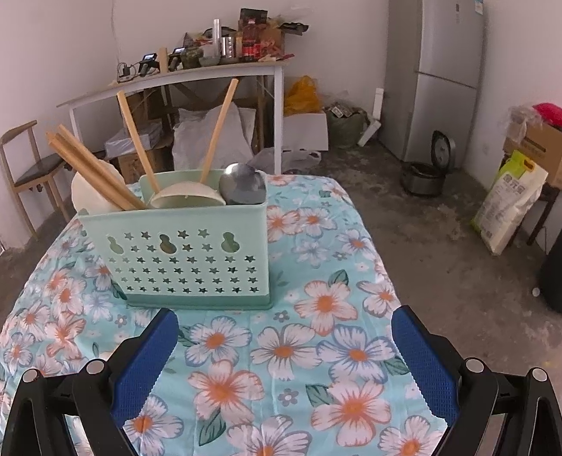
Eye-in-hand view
What's the z-distance of pixel (461,260) from the camera?
Answer:
Roughly 1.01 m from the viewpoint.
depth from camera for pixel (426,129)
Answer:
It's roughly 1.61 m from the lens.
How far off is pixel (437,120) from whoever took this picture?
Answer:
Estimated at 1.56 m.
